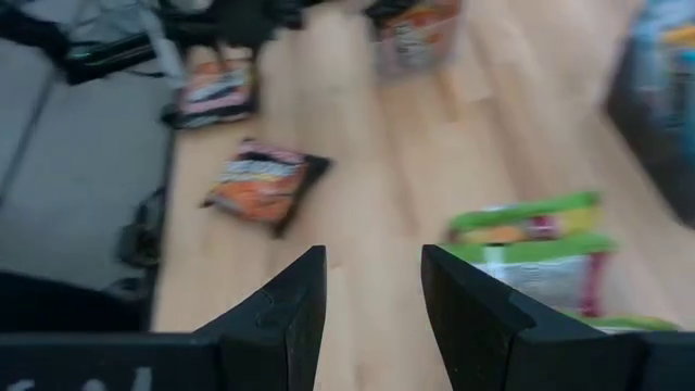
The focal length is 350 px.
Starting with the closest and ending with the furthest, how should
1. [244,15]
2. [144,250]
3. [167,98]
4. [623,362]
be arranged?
[623,362]
[244,15]
[144,250]
[167,98]

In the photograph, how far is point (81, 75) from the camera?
2.309 feet

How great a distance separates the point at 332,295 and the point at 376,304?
4.9 centimetres

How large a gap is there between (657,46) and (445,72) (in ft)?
0.75

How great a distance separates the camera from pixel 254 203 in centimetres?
42.6

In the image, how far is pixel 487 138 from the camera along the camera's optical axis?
42.5 cm

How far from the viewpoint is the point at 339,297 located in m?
0.38

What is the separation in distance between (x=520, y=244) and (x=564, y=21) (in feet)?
1.31

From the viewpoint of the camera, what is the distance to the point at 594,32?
45.6 cm

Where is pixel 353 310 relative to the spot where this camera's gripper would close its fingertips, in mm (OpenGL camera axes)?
(-1, -100, -264)

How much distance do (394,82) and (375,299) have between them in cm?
30.5

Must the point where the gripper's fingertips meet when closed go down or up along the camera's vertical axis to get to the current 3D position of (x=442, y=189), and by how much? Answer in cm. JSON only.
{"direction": "up", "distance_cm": 2.9}

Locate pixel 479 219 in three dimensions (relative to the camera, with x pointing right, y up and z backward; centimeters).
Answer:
(9.6, -1.5, -25.2)

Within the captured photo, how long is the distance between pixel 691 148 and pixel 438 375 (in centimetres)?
30.2

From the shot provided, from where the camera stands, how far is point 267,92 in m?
0.56

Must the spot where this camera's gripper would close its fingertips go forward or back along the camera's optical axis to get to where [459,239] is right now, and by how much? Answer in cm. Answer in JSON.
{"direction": "forward", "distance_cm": 14.3}

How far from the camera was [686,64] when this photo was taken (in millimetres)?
300

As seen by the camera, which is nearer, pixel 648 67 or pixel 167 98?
pixel 648 67

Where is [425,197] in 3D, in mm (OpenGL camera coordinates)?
(94, 1, -412)

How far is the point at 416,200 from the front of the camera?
412mm

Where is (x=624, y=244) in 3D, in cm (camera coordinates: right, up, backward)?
(27.1, -4.5, -33.8)

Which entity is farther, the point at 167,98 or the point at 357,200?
the point at 167,98

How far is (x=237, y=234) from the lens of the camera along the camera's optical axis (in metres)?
0.45

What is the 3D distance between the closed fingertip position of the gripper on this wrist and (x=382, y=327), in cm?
27.4

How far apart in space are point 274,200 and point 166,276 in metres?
0.17

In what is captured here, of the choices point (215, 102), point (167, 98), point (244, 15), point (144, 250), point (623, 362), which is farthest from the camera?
point (167, 98)

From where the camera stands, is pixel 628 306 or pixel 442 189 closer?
pixel 628 306
